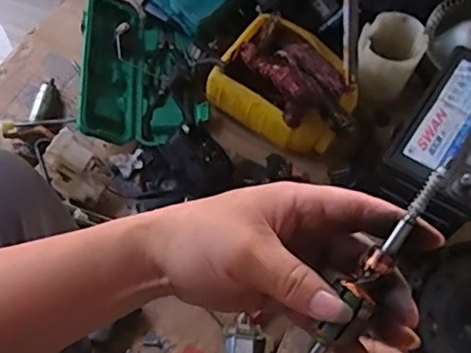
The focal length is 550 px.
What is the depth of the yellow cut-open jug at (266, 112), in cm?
87.9
